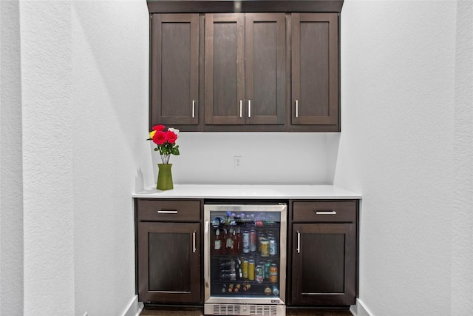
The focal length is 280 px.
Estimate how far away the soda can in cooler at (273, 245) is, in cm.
207.8
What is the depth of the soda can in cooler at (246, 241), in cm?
210.7
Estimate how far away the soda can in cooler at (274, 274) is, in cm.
206.4
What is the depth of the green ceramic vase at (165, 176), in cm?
222.9
